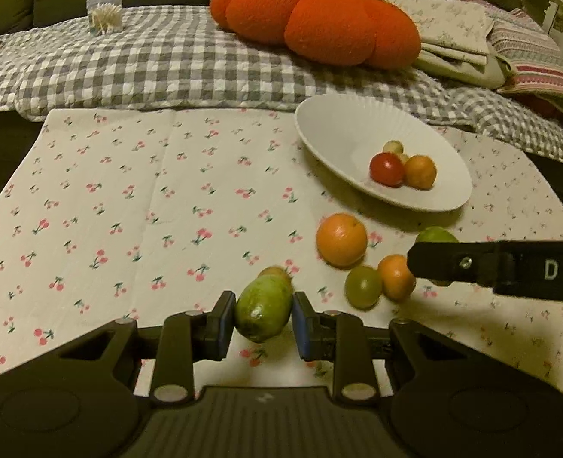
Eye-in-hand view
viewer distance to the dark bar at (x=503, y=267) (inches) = 4.1
